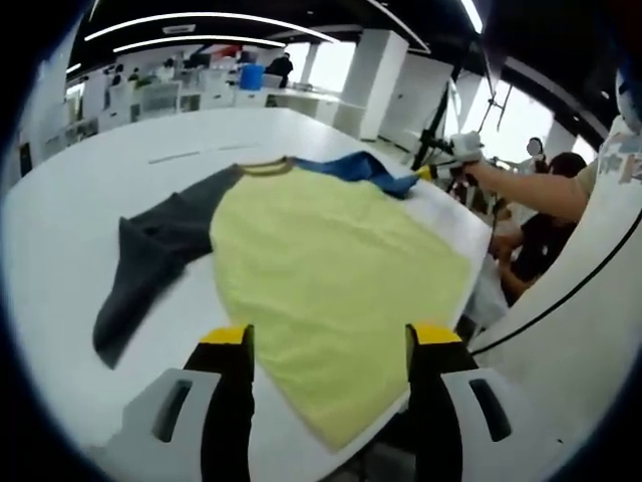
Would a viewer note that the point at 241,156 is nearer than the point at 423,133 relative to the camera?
Yes

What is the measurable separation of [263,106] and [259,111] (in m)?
1.576

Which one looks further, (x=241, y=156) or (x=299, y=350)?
(x=241, y=156)

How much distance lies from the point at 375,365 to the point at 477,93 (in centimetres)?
490.9

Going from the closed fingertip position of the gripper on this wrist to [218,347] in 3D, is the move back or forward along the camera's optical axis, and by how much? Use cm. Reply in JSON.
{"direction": "back", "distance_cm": 4.6}

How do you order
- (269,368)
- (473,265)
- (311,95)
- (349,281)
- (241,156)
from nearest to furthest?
(269,368), (349,281), (473,265), (241,156), (311,95)

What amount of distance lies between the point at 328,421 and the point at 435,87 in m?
5.080

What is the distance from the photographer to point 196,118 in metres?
0.629

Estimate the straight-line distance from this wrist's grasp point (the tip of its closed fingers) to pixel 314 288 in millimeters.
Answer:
93

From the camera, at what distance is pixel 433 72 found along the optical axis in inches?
122.27

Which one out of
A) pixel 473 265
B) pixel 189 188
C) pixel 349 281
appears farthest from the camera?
pixel 473 265

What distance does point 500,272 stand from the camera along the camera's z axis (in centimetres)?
71.6

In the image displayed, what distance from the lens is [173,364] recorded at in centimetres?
11.6

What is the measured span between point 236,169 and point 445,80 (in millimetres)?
4878

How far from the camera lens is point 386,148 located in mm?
4177

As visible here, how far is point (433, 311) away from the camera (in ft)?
0.752

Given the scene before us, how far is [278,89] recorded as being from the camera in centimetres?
262.2

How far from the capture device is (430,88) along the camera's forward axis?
3333 millimetres

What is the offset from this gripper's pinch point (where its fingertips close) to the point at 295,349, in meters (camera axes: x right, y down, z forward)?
(-0.026, 0.045, 0.037)

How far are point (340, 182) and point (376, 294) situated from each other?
10.26 inches

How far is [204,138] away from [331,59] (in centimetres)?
547.7

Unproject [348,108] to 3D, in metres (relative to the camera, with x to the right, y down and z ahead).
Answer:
(0.387, -2.560, 3.685)

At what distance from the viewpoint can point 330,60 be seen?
4.001m

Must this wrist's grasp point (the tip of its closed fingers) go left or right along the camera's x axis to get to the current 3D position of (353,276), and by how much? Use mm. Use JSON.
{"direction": "right", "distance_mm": 31}

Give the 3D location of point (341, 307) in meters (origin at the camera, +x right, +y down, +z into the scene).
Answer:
(0.013, 0.071, 0.207)

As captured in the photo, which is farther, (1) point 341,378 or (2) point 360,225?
(2) point 360,225

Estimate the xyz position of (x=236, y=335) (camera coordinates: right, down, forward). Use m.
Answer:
(-0.046, 0.048, 0.090)
